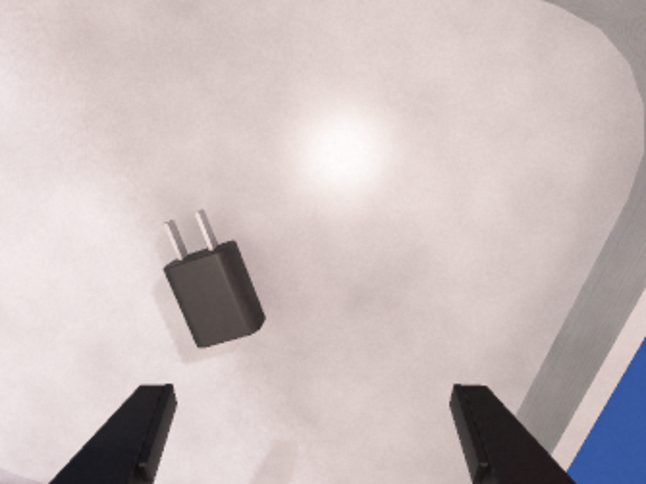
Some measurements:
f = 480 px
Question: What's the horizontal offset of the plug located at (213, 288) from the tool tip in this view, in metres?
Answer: Something like 0.037m left.

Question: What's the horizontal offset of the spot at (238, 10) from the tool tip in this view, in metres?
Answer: Something like 0.026m left.

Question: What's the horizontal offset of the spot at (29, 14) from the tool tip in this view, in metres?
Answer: Something like 0.101m left.

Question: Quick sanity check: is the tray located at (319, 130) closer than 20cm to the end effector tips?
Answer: Yes

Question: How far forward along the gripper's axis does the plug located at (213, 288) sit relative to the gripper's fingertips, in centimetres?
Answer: About 6.1cm, forward only.

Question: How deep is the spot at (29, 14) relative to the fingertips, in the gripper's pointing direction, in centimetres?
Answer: Close to 11.1cm.

